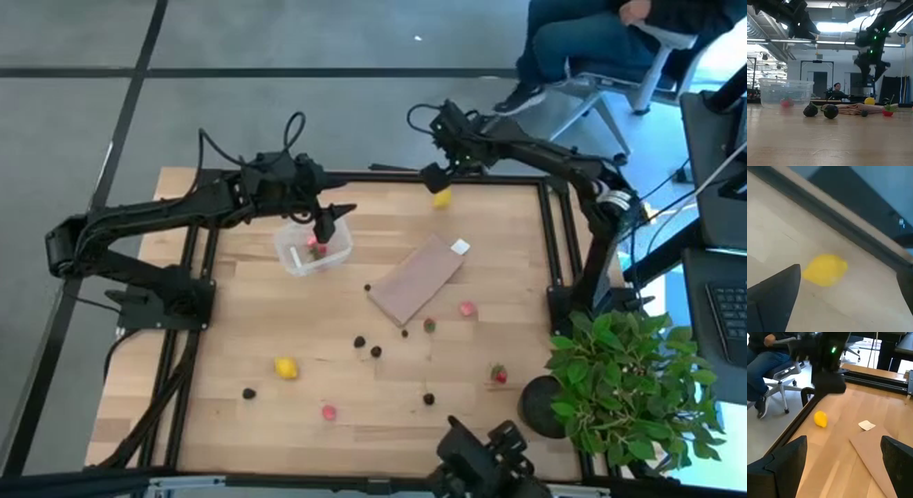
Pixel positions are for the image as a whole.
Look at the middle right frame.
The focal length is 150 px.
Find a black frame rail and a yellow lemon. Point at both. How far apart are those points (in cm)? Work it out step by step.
Black frame rail: pixel (841, 226), depth ≈ 22.0 cm
Yellow lemon: pixel (825, 269), depth ≈ 22.5 cm
Gap in the image plane ≈ 7.0 cm
Depth gap = 22.5 − 22.0 = 0.5 cm
Distance = √(gap in the image plane² + depth gap²) = √(7.0² + 0.5²) = 7.0 cm
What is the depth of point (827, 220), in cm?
22.2
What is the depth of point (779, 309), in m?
0.074
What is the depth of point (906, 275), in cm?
9.3
